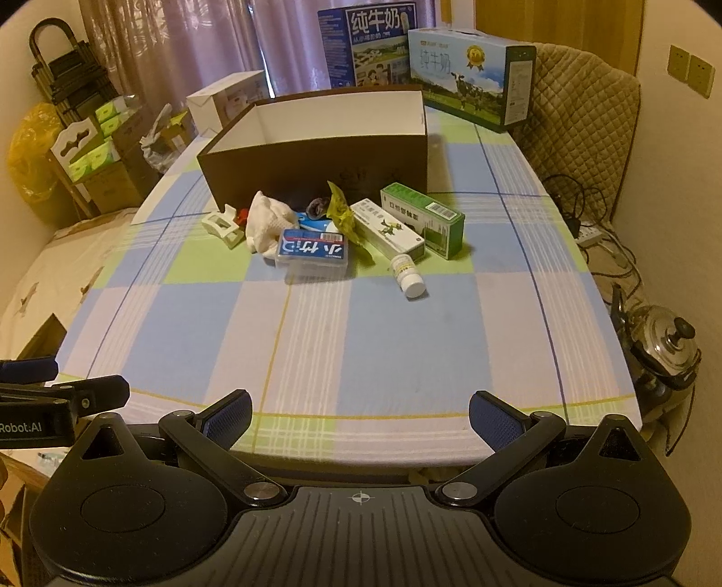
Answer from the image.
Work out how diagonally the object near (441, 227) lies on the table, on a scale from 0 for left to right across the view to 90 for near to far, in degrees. Approximately 48 deg.
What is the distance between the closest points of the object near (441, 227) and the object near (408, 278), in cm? Approximately 4.1 cm.
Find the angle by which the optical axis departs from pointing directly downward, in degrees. Approximately 40 deg.
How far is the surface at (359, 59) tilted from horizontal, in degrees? Approximately 88 deg.
